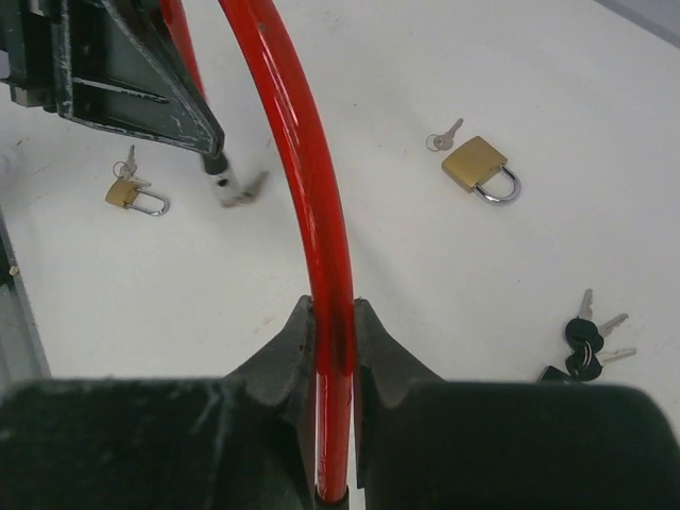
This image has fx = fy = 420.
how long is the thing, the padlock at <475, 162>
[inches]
About 2.8 in

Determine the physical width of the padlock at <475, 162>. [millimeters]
About 48 mm

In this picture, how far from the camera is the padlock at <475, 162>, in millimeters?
About 388 mm

